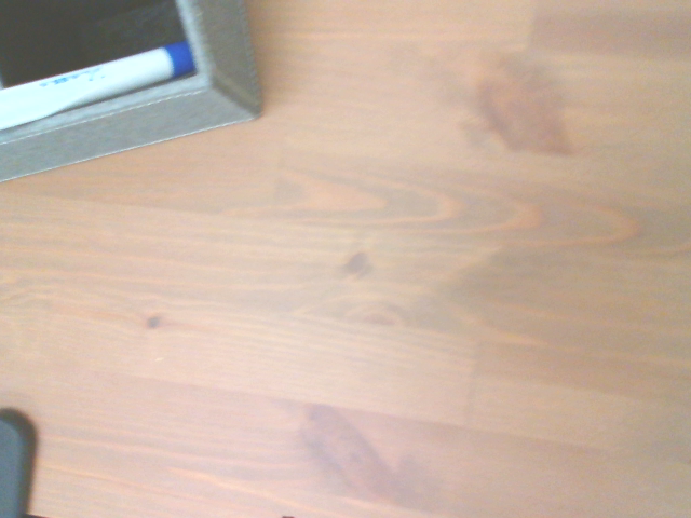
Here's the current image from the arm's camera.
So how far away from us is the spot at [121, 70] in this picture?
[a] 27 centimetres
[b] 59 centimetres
a

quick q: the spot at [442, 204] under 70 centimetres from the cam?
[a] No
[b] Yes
b

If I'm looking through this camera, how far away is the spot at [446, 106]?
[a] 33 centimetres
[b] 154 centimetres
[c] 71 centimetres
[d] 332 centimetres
a

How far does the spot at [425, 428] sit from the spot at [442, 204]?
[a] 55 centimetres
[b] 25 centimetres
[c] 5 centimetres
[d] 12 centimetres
d

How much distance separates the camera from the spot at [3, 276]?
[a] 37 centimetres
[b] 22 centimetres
a

